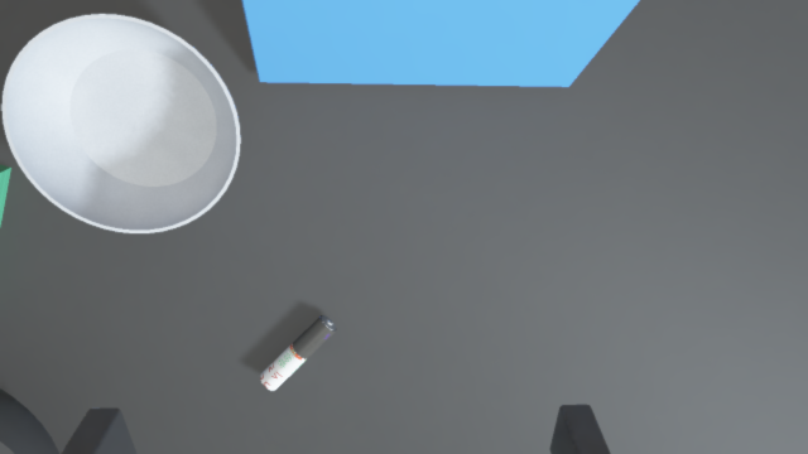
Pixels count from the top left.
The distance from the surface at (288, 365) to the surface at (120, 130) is 126 mm.
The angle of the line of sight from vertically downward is 23°.
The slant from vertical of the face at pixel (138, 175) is 90°.
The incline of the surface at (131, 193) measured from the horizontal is 54°.
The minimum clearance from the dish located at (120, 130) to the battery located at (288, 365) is 77 mm.
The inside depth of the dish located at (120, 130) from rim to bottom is 23 mm.
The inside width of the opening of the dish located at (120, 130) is 76 mm.
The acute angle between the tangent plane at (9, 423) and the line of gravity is 8°.
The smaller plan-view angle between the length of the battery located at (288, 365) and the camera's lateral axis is 44°.
